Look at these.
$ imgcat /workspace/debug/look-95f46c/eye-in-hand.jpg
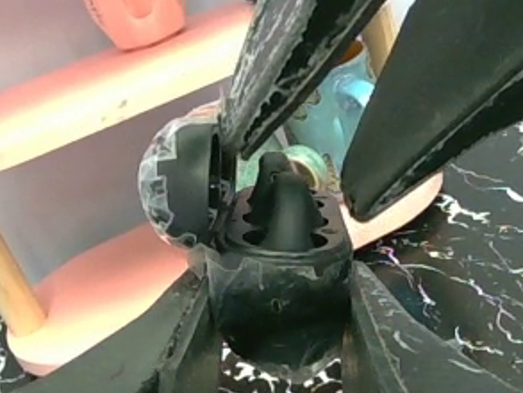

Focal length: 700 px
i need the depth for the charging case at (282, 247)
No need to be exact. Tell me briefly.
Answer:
Close to 11 centimetres.
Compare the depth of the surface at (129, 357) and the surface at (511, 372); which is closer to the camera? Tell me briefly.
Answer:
Should be the surface at (129, 357).
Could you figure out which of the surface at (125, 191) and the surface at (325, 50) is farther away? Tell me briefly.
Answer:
The surface at (125, 191), it's more distant.
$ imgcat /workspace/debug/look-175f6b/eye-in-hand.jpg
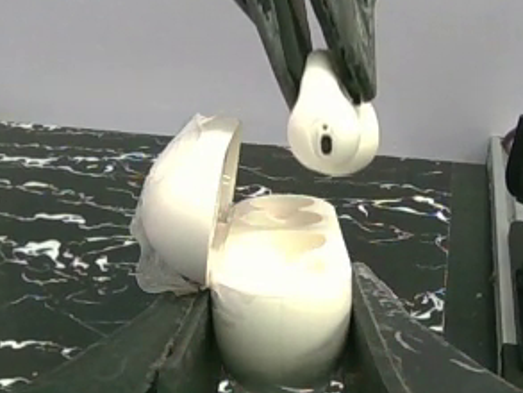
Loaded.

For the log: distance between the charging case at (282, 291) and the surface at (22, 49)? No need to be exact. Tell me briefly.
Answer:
Best guess: 89 centimetres.
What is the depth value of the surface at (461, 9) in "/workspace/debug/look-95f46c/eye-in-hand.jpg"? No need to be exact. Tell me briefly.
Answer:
Depth: 12 centimetres.
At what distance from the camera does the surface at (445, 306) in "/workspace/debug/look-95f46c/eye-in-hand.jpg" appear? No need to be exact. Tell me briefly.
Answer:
Somewhere near 47 centimetres.
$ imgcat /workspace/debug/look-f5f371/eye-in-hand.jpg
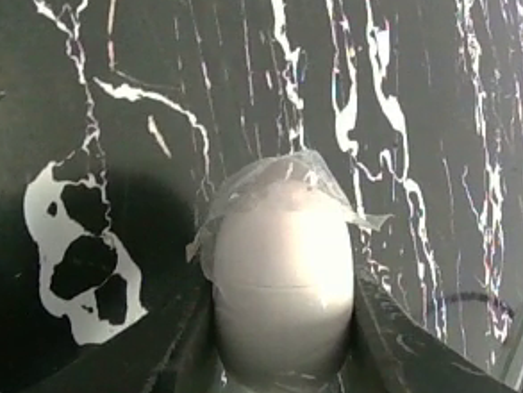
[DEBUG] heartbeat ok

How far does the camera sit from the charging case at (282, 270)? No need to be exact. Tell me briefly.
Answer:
The charging case at (282, 270) sits about 11 centimetres away.
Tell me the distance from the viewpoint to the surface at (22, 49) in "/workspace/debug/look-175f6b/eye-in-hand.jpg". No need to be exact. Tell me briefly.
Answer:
Close to 91 centimetres.
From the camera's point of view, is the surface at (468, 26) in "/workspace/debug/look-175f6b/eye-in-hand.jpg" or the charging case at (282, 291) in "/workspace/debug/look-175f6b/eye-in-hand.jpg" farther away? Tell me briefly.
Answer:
It's the surface at (468, 26) in "/workspace/debug/look-175f6b/eye-in-hand.jpg".
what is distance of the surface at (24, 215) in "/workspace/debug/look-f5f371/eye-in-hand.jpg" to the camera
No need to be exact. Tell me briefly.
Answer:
The surface at (24, 215) in "/workspace/debug/look-f5f371/eye-in-hand.jpg" sits about 13 centimetres away.
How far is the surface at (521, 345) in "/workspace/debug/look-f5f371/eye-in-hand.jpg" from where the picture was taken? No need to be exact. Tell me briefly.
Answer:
Close to 47 centimetres.
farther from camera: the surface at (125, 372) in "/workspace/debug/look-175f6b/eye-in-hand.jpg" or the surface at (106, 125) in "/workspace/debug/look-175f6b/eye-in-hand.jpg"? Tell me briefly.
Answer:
That's the surface at (106, 125) in "/workspace/debug/look-175f6b/eye-in-hand.jpg".
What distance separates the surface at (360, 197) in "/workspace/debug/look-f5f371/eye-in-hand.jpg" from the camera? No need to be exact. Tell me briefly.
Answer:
Somewhere near 25 centimetres.
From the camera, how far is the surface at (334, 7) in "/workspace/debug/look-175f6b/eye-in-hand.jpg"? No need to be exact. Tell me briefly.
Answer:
It's about 12 centimetres away.
